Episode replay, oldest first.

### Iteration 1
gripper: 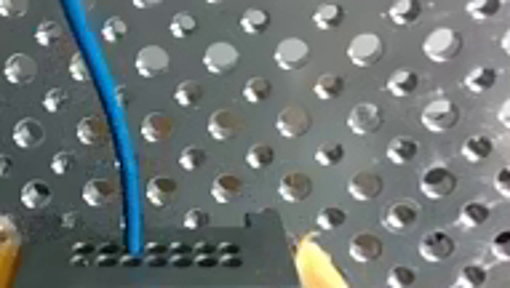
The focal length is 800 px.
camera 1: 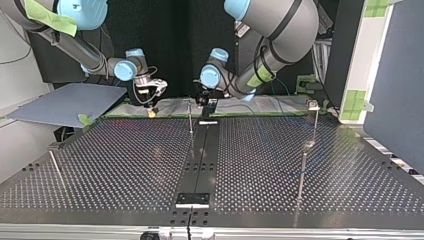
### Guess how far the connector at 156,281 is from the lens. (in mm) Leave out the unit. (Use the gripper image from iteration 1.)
115


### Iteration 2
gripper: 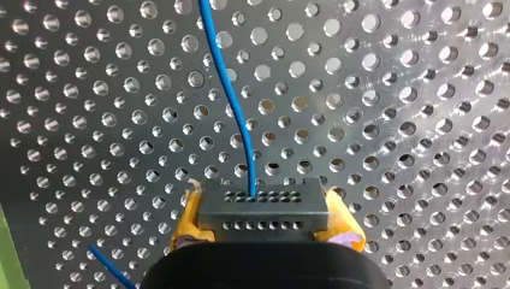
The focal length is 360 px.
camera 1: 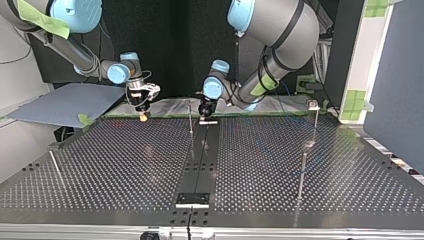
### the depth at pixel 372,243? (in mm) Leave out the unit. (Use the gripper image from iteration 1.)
251

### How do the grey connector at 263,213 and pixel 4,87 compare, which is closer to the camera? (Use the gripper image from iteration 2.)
grey connector at 263,213

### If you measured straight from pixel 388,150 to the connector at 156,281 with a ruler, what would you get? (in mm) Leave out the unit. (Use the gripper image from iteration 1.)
138

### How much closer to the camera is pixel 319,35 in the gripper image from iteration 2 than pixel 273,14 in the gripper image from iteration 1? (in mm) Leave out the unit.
30

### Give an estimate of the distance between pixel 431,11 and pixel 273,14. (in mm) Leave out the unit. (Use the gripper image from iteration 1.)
42

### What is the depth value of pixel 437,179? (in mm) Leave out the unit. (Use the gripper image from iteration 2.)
221

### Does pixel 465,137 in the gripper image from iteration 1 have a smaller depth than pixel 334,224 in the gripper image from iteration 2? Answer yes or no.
no

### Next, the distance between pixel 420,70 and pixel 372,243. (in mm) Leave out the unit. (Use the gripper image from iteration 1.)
55

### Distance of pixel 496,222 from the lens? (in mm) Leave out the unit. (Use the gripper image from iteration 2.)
227

